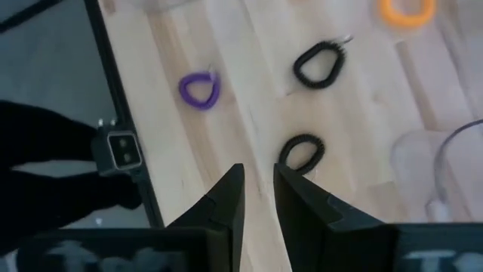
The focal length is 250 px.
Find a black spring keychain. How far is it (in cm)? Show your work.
Position in the image: (333, 45)
Opposite edges: (302, 83), (350, 35)
Apparent span = sqrt((350 - 302)**2 + (83 - 35)**2) = 68 px
Physical span ~ 7.1 cm
Depth = focal length * physical span / apparent span = 250 * 7.1 / 68 = 26.1 cm
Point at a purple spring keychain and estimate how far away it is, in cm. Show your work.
Position in the image: (207, 76)
Opposite edges: (181, 95), (220, 87)
Apparent span = sqrt((220 - 181)**2 + (95 - 87)**2) = 40 px
Physical span ~ 4.9 cm
Depth = focal length * physical span / apparent span = 250 * 4.9 / 40 = 30.6 cm
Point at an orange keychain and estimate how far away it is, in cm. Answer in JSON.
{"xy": [400, 20], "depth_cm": 24.3}
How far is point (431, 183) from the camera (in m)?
0.243
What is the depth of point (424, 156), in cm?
24.4
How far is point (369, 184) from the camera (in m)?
0.256
